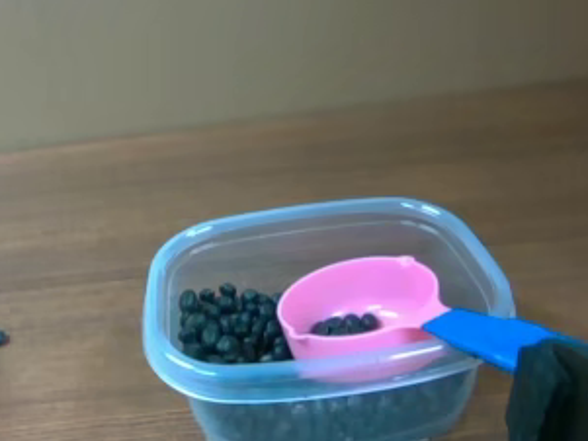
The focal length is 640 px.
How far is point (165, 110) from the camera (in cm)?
63.2
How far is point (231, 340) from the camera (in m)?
0.302
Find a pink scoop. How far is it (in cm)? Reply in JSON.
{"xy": [366, 285], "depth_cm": 32.0}
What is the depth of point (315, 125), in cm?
60.7
